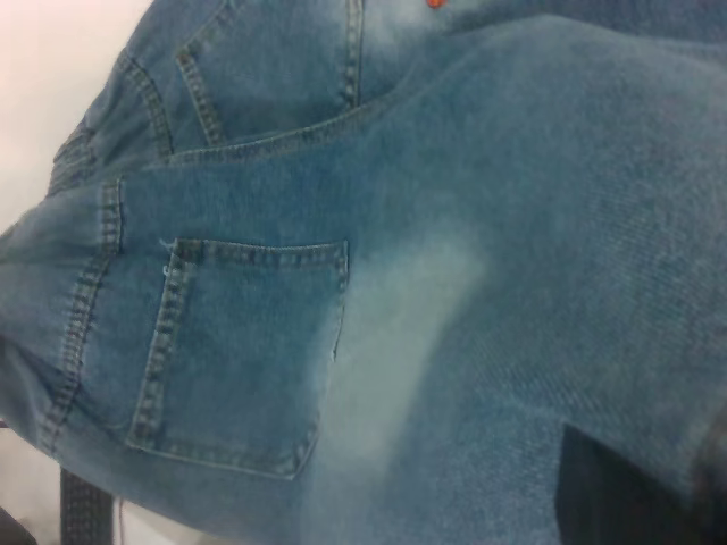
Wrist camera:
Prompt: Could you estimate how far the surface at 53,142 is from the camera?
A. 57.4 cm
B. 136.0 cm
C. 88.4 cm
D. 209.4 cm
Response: A. 57.4 cm

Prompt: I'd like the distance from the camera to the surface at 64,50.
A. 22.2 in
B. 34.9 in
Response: A. 22.2 in

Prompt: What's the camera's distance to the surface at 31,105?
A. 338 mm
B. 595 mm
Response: B. 595 mm

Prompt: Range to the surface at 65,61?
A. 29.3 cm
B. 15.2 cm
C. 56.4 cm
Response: C. 56.4 cm

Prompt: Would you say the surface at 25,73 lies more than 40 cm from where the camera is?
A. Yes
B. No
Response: A. Yes

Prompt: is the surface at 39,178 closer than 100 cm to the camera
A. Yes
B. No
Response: A. Yes

